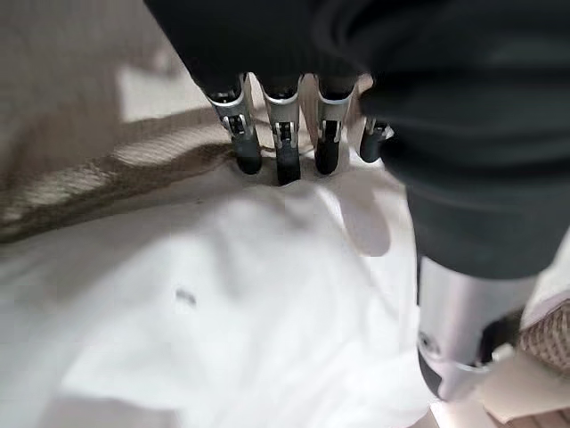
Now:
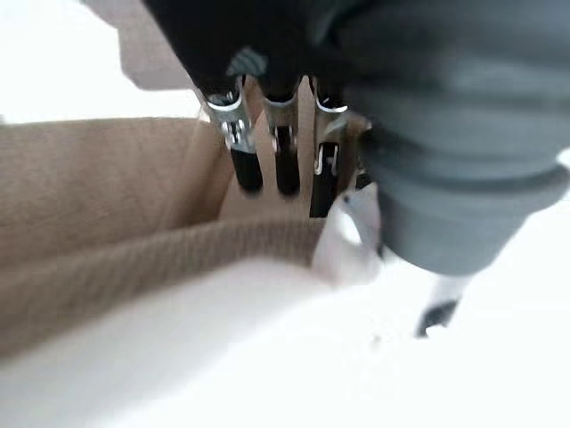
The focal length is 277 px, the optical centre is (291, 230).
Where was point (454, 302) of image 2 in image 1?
on the gripper
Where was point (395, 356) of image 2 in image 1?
out of view
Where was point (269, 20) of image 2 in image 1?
on the gripper
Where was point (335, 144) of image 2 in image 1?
on the gripper
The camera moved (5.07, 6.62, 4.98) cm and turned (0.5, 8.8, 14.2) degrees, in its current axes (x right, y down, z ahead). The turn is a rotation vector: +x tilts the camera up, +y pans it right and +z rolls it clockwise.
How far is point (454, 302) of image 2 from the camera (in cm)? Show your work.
Match in image 1: it moves with the camera, so can't triangulate
Depth by eye ~ 10.9 cm
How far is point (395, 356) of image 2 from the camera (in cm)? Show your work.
Match in image 1: out of view, so can't triangulate
Depth by eye ~ 13.6 cm
